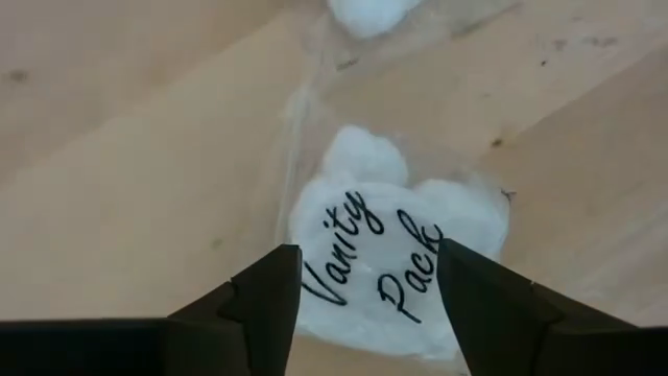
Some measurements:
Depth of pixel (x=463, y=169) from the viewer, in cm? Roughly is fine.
14 cm
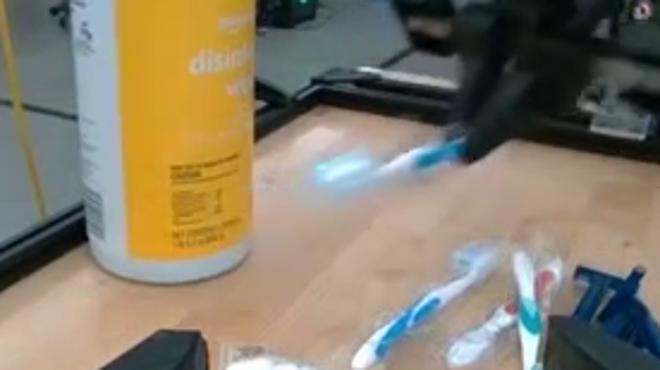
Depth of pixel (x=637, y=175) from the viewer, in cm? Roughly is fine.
69 cm
